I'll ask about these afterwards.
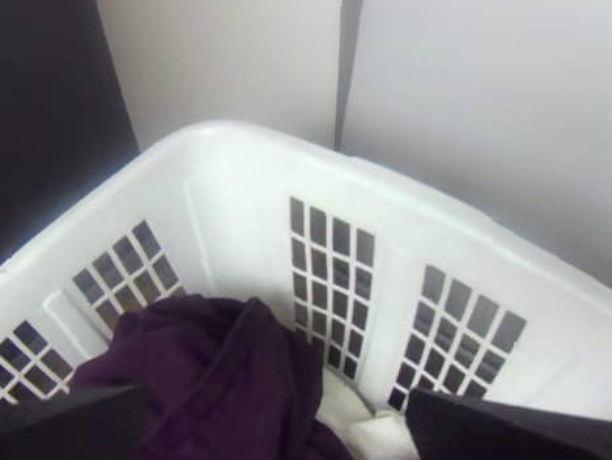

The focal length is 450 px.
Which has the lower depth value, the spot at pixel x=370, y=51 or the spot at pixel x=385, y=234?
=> the spot at pixel x=385, y=234
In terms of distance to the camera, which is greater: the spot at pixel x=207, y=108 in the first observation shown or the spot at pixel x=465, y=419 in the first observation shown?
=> the spot at pixel x=207, y=108 in the first observation shown
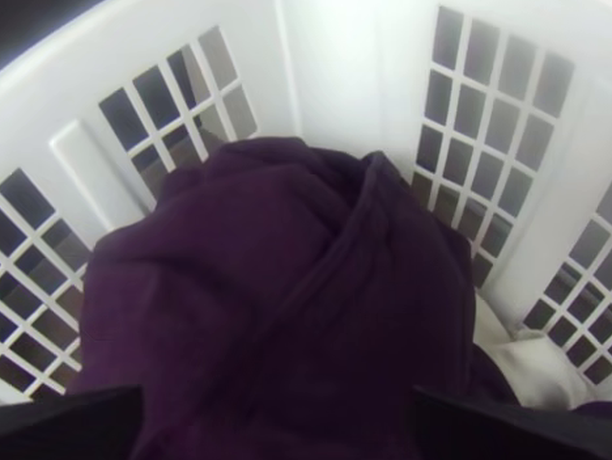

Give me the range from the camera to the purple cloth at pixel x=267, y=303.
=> ~16.6 cm
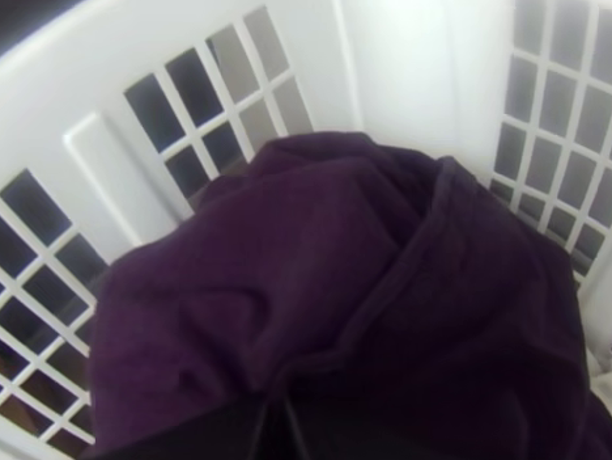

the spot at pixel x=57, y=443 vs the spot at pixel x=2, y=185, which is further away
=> the spot at pixel x=57, y=443
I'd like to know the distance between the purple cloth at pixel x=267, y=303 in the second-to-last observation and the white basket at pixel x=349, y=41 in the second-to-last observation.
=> ~18.8 cm
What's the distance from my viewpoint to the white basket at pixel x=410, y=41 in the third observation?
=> ~23.7 cm
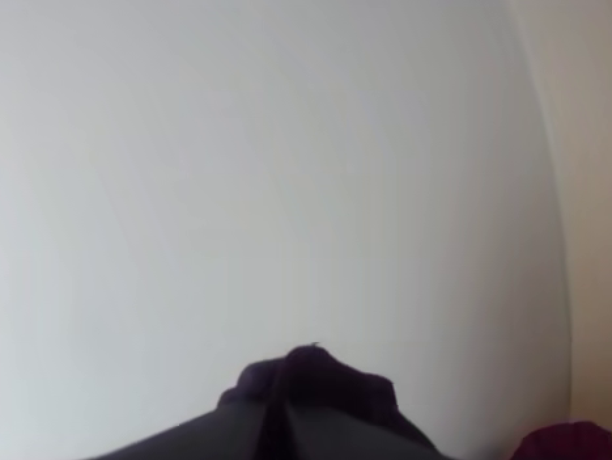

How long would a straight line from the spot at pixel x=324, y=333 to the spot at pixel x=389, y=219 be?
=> ~18.9 cm
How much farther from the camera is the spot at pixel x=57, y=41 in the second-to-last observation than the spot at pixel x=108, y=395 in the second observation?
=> 6.3 cm
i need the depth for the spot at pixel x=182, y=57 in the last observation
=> ~52.8 cm
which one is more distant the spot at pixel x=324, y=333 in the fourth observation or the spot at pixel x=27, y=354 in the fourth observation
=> the spot at pixel x=324, y=333 in the fourth observation
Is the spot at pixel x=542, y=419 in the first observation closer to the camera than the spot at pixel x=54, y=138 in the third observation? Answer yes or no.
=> yes
